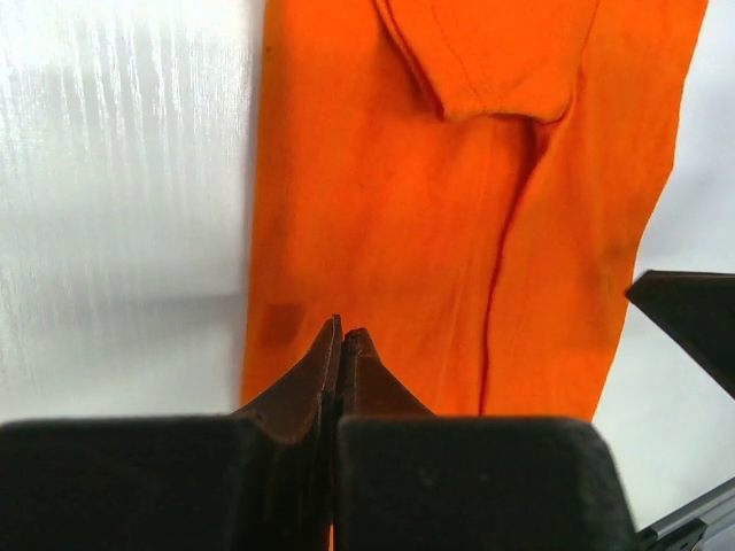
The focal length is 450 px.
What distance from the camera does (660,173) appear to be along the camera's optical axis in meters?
0.236

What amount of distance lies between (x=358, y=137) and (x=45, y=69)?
86mm

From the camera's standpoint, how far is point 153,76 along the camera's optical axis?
0.405 feet

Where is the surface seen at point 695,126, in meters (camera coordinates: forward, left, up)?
(0.249, -0.182, 0.087)

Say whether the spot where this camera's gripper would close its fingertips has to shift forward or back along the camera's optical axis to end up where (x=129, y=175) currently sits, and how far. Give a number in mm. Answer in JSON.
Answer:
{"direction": "back", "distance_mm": 21}

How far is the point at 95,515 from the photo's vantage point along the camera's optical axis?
0.030 m

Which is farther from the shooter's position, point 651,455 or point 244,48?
point 651,455

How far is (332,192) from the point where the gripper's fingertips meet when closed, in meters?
0.049

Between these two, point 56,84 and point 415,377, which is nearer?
point 56,84

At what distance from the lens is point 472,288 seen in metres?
0.198

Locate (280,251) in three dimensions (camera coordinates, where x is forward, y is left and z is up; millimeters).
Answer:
(149, 30, 10)

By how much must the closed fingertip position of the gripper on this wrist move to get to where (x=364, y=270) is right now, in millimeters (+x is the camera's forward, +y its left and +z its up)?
(17, -4, 23)

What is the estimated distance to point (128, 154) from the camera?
127 mm

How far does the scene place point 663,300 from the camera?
0.192 m

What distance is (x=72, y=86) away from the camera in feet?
0.380

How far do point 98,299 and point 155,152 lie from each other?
4.8 centimetres

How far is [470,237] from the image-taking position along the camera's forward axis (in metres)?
0.186

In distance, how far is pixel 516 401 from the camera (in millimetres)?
238

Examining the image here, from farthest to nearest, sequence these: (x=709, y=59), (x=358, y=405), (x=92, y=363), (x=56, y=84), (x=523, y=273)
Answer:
(x=709, y=59), (x=523, y=273), (x=92, y=363), (x=56, y=84), (x=358, y=405)

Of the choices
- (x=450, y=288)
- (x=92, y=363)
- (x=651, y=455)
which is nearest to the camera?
(x=92, y=363)

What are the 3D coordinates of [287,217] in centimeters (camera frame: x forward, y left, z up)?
(14.6, 2.7, 2.1)

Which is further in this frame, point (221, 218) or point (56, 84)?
point (221, 218)

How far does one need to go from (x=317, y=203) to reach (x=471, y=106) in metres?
0.062

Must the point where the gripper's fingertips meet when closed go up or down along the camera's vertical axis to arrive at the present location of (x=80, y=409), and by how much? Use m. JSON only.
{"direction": "down", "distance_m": 0.023}

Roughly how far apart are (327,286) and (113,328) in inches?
2.76

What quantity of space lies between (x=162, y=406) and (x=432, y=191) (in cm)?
12.4

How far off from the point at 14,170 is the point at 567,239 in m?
0.214
